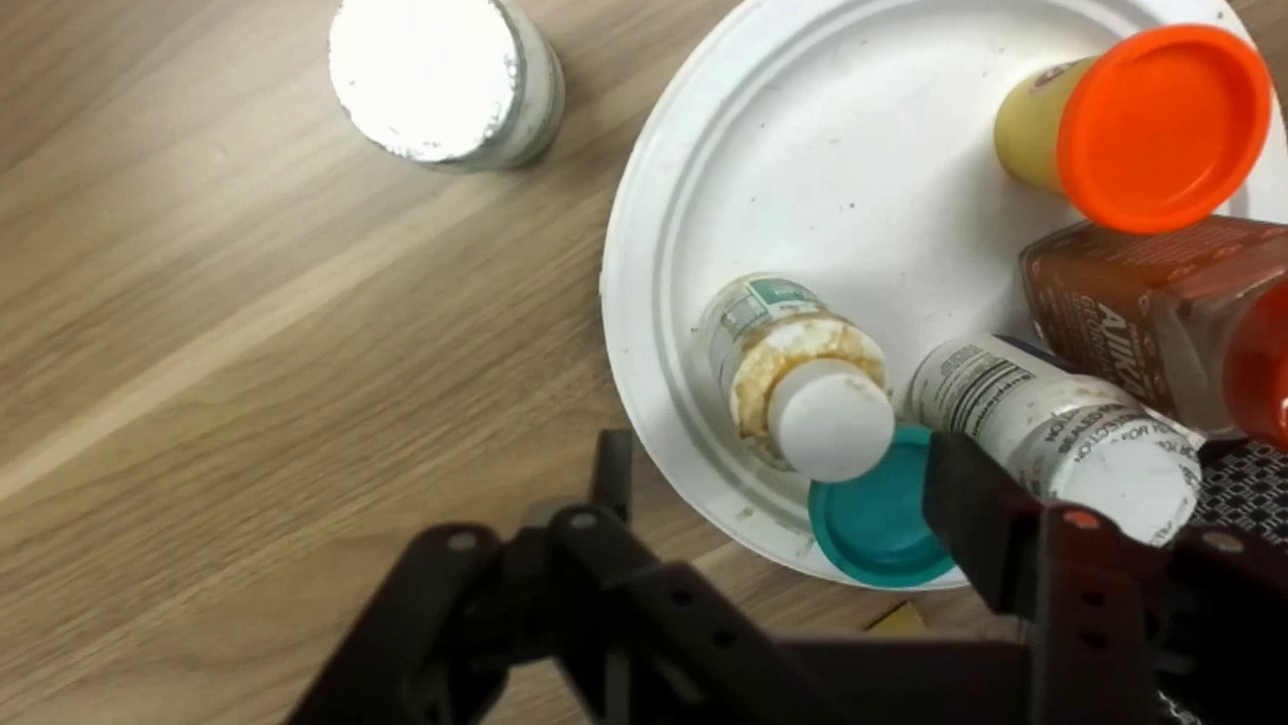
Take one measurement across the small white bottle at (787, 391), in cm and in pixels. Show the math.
Actual size ≈ 3.9 cm
Edges: (747, 444), (843, 319)
Size in the image = √((843 - 747)² + (444 - 319)²) = 158 px
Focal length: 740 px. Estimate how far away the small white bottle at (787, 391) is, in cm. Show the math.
Distance = focal length × actual size / size in the image = 740 × 3.9 / 158 = 18.3 cm
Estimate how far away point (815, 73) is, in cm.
22.5
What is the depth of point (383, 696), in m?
0.083
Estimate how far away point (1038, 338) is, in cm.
25.6
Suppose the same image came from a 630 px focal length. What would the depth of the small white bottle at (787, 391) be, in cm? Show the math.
Distance = focal length × actual size / size in the image = 630 × 3.9 / 158 = 15.6 cm
